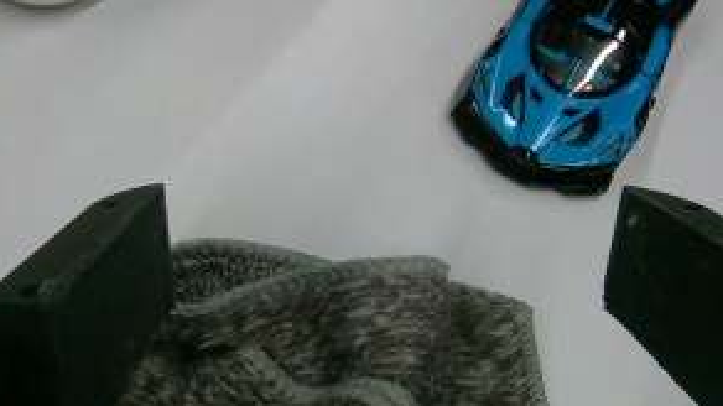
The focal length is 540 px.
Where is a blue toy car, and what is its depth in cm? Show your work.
Position in the image: (550, 110)
Edges: (515, 12), (654, 89)
Span in the image = √((654 − 515)² + (89 − 12)²) = 159 px
Physical span ≈ 6.5 cm
Distance = focal length × physical span ÷ span in the image = 540 × 6.5 ÷ 159 = 22.1 cm
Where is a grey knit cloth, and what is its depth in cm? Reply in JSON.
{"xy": [355, 365], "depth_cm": 13.9}
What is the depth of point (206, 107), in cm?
22.3
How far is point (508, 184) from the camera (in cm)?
21.3
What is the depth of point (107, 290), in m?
0.075
